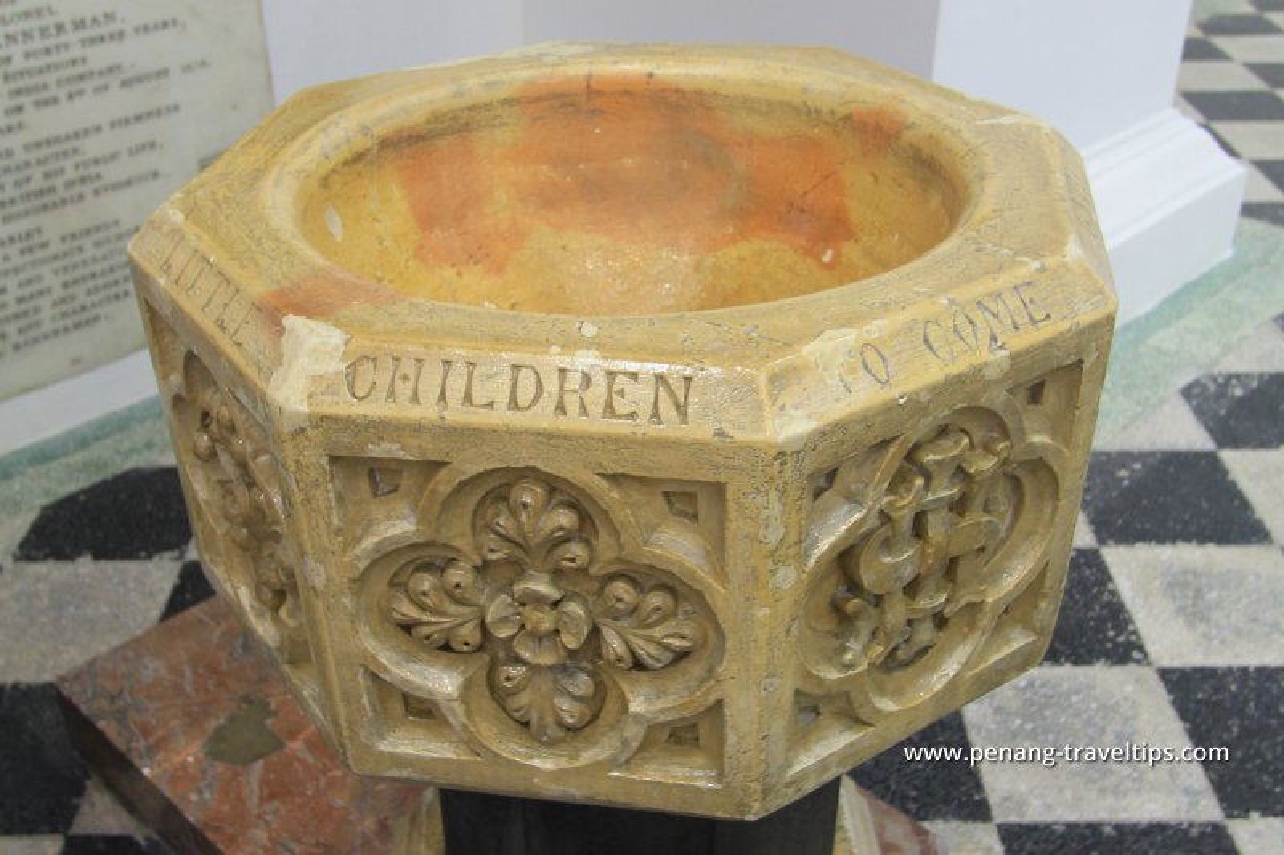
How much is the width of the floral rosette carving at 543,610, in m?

0.19 m

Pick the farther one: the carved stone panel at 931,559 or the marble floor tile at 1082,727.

the marble floor tile

